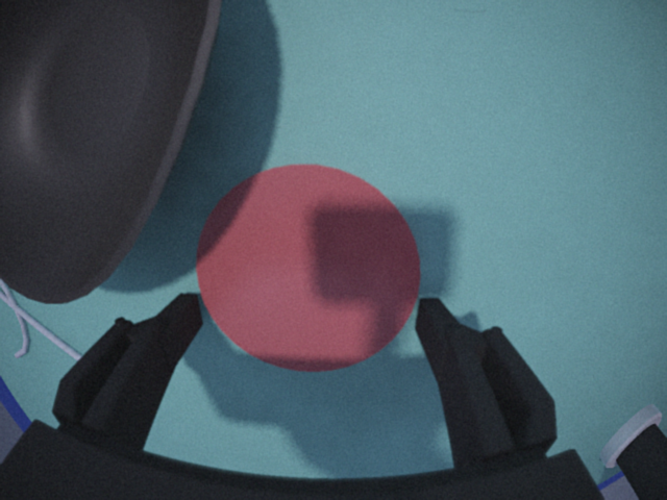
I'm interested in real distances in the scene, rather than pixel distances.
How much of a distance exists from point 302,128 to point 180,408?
0.171 meters

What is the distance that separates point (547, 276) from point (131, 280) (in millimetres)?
200

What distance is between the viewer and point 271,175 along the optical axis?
10.4 cm

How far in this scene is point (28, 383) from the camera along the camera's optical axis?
0.169 metres

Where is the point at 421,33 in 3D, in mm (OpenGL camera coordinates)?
(32, 80, -88)

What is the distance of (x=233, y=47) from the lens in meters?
0.091

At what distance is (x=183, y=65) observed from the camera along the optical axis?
3.20 inches

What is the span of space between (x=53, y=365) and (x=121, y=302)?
129 mm

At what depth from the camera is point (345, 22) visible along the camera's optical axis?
0.088m

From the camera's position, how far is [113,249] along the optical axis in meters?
0.077

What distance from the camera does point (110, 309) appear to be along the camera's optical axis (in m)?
0.130

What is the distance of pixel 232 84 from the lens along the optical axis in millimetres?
96

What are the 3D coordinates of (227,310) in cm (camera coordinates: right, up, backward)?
(-4.5, -2.6, -12.2)

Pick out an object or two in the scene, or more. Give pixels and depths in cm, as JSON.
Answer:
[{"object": "bowl", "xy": [91, 130], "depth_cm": 9.6}, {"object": "coaster", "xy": [307, 268], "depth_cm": 11.5}]

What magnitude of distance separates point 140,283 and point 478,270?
15.5 centimetres
